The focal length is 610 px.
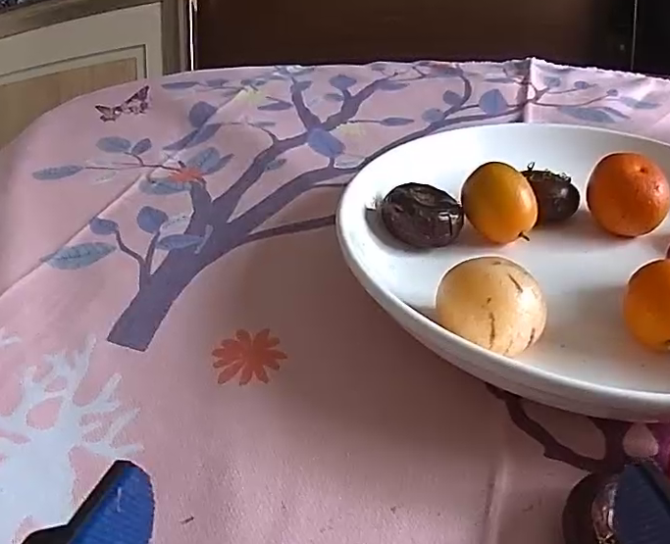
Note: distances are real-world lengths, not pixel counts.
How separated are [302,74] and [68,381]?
430 millimetres

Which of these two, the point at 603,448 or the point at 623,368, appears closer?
the point at 603,448

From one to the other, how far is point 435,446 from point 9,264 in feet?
0.86

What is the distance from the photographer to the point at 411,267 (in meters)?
0.28

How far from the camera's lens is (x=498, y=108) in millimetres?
475

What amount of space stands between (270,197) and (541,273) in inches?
6.71

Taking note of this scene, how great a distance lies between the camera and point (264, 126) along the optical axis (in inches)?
18.45

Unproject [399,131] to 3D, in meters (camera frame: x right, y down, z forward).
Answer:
(0.049, -0.108, 0.454)

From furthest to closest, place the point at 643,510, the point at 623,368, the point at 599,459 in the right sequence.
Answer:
the point at 623,368 → the point at 599,459 → the point at 643,510

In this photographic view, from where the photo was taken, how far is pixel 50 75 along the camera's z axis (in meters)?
1.14

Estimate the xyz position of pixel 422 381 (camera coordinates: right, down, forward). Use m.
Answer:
(0.034, 0.043, 0.231)

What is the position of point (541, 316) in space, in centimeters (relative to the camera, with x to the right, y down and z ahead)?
(7.7, 1.6, 21.5)

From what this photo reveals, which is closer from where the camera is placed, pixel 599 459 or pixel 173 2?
pixel 599 459

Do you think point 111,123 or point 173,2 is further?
point 173,2

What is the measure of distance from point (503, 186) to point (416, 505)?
0.17 metres

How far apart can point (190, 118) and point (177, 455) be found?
1.198 ft

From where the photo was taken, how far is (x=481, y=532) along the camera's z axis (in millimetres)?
172

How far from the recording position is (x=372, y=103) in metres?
0.50

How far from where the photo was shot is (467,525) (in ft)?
0.57

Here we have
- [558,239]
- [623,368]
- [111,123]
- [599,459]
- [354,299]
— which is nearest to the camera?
[599,459]

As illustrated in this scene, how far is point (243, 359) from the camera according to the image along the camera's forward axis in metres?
0.25

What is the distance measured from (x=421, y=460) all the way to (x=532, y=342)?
6.1 cm

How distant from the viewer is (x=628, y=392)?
16.5cm
